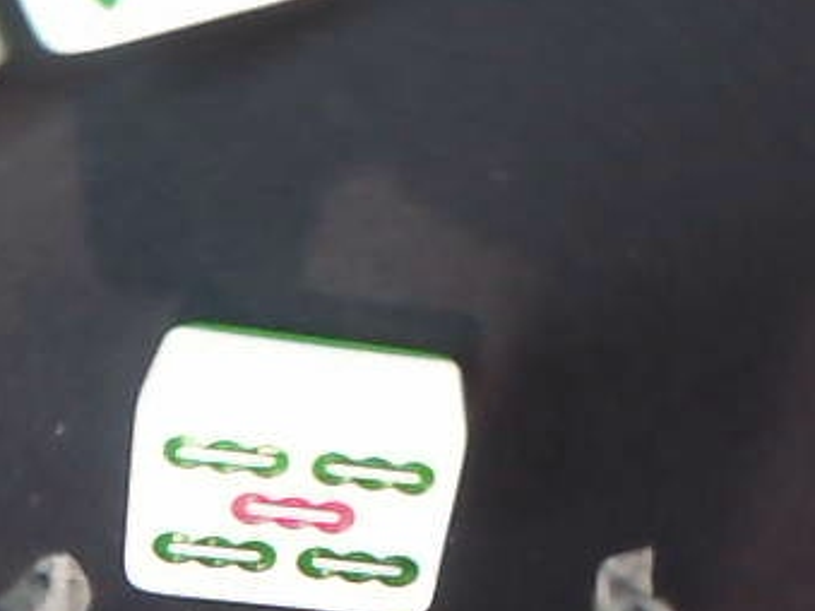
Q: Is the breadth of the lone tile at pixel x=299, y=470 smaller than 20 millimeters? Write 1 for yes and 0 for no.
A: 0
